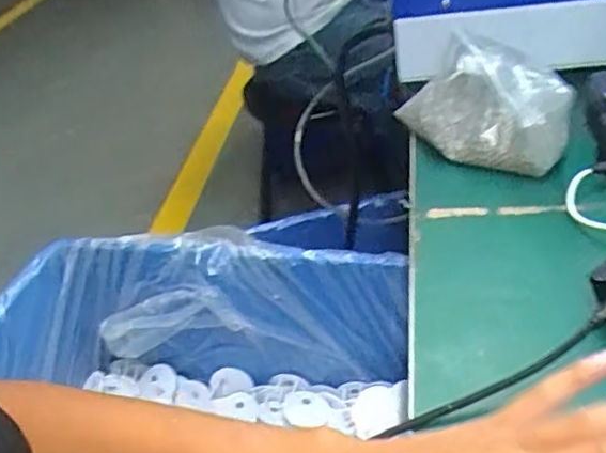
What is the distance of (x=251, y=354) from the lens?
85.8 centimetres

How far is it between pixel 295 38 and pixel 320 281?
0.457 meters

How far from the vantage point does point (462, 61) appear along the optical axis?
54.2cm

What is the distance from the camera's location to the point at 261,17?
98.1 centimetres

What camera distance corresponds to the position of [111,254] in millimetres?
808

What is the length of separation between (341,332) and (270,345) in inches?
3.76

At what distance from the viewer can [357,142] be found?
1.339 m

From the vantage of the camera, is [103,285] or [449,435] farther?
[103,285]

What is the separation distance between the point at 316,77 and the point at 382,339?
55.7 centimetres

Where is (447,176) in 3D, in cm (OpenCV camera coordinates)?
(12.7, -4.4, 57.0)

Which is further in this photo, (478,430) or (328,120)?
(328,120)

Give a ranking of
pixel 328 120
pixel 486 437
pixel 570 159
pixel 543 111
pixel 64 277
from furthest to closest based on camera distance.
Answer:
1. pixel 328 120
2. pixel 64 277
3. pixel 570 159
4. pixel 543 111
5. pixel 486 437

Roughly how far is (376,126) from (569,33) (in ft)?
2.361

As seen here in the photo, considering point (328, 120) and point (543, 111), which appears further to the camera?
point (328, 120)

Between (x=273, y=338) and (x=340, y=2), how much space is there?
1.966 feet

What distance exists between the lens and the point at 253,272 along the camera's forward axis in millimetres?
763

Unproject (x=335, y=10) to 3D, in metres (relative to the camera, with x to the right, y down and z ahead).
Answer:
(0.054, -0.366, 1.099)

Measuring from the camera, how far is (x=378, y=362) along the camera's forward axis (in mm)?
830

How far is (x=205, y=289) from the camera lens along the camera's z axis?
77.5 centimetres

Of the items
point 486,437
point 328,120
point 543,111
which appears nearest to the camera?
point 486,437

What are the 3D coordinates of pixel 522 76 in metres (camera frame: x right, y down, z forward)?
(0.180, -0.123, 0.528)

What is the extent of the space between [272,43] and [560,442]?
34.89 inches

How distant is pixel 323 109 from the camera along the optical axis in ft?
3.869
